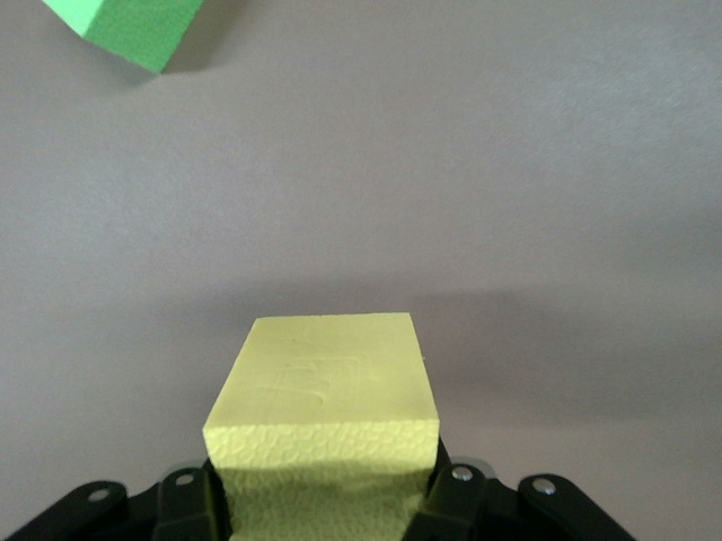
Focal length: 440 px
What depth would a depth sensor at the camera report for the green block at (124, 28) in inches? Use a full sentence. In this image, the depth of the green block at (124, 28) is roughly 8.8 in.
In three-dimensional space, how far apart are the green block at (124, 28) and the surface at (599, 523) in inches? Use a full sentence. The actual distance between the green block at (124, 28) and the surface at (599, 523) is close to 11.2 in.
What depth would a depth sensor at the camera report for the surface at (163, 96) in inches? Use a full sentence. From the viewpoint of this photo, the surface at (163, 96) is 10.6 in away.
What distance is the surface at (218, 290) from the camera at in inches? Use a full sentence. The image puts the surface at (218, 290) at a depth of 11.1 in.
